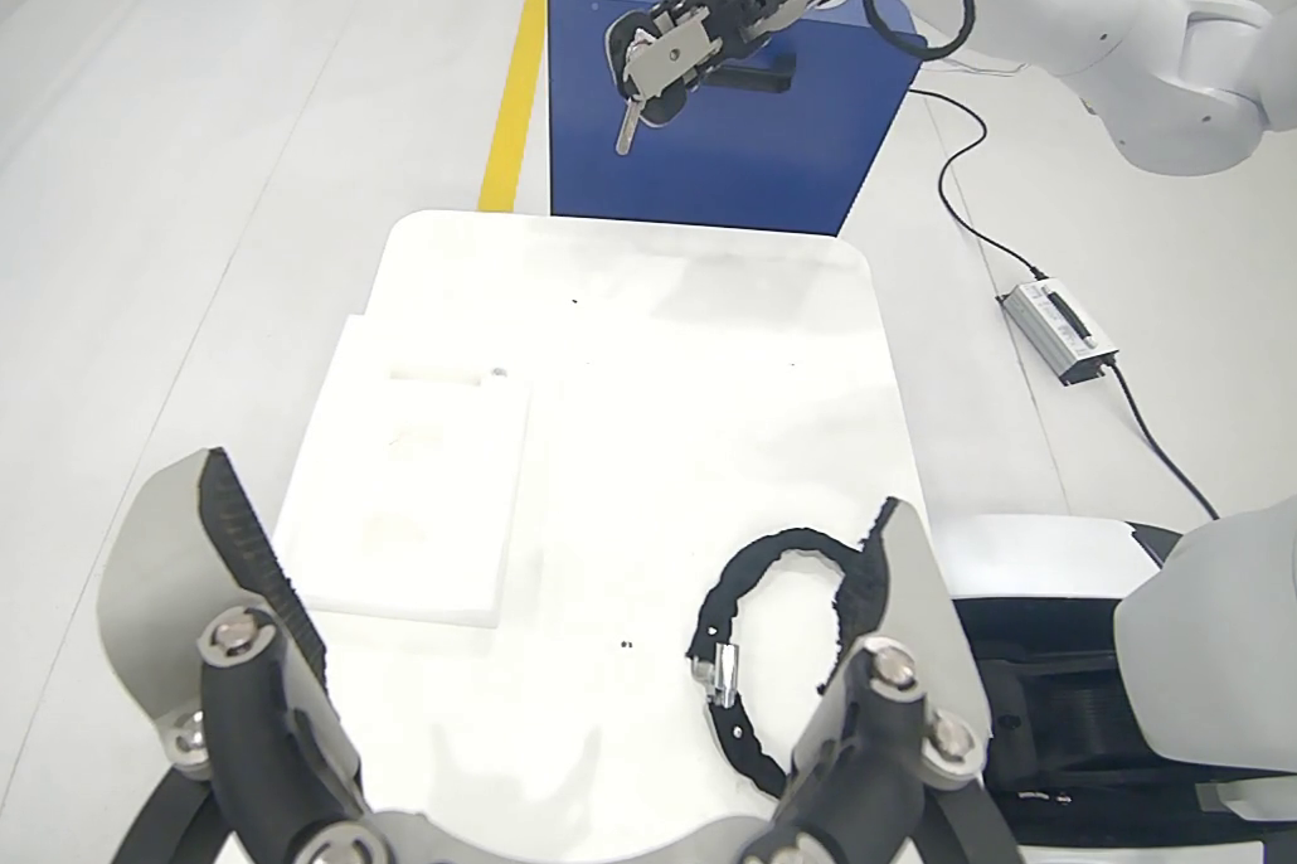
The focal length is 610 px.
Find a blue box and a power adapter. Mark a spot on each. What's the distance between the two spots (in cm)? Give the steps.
Blue box: pixel (741, 158), depth ≈ 73.8 cm
Power adapter: pixel (1072, 343), depth ≈ 140.7 cm
Offset in the image plane ≈ 101.0 cm
Depth offset = 140.7 − 73.8 = 66.9 cm
Distance = √(offset in the image plane² + depth offset²) = √(101.0² + 66.9²) = 121.1 cm
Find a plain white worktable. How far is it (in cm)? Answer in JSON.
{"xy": [713, 379], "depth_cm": 65.3}
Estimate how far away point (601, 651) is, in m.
0.51
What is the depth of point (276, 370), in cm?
137.5
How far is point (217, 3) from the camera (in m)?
2.18
